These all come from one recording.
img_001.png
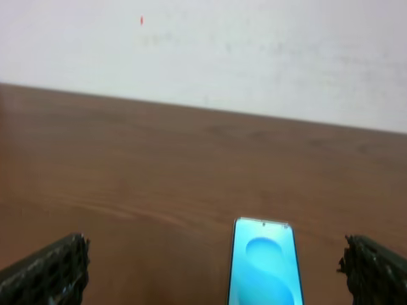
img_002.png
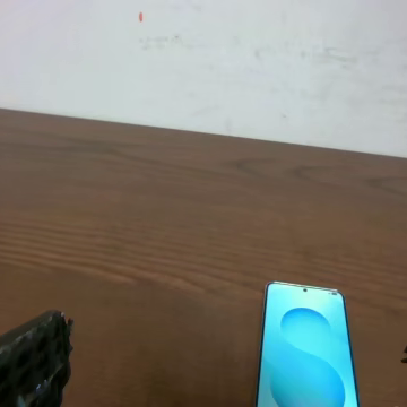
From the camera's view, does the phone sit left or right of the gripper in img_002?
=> right
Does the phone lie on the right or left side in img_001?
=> right
